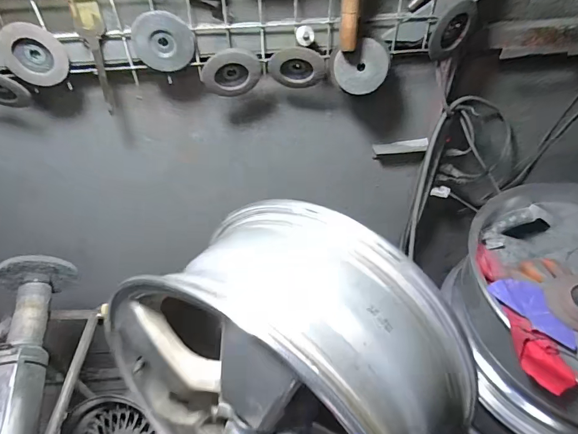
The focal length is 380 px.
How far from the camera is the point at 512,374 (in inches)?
26.66

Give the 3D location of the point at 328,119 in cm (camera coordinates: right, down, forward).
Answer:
(8.2, -19.9, 78.9)

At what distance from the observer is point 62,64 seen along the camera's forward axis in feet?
1.98

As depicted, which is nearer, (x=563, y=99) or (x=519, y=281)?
(x=519, y=281)

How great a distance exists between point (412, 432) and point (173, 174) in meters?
0.65

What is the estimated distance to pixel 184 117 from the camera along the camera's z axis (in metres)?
0.75

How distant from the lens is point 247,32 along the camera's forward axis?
61.5 cm

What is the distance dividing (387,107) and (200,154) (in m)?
0.39

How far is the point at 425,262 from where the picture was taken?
119.4 centimetres

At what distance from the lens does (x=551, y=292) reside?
2.148 feet

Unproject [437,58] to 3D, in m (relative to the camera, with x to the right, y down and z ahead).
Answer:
(0.244, -0.261, 0.633)

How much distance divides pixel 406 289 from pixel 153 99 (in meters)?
0.58

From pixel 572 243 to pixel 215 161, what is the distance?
0.72 m

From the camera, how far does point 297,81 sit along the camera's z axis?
66.9cm

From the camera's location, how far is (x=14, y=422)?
1.997ft

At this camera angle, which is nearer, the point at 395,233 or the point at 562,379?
the point at 562,379

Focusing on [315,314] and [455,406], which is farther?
[455,406]

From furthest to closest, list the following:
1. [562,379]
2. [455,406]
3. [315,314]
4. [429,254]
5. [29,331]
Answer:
[429,254] → [29,331] → [562,379] → [455,406] → [315,314]

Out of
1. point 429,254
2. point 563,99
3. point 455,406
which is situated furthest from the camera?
point 429,254

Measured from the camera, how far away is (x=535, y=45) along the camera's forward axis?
27.54 inches

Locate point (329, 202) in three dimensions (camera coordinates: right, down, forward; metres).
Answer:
(0.095, -0.035, 0.910)

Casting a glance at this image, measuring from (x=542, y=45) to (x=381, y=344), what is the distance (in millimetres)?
661

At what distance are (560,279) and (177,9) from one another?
77.0 cm
